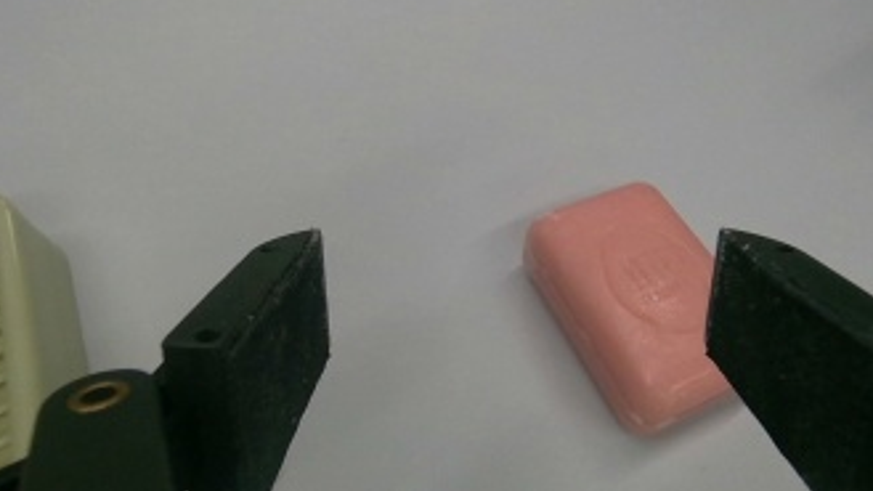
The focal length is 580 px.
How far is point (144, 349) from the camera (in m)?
0.190
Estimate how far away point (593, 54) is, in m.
0.296
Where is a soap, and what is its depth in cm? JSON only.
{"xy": [630, 301], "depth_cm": 17.8}
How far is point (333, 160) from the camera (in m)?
0.243
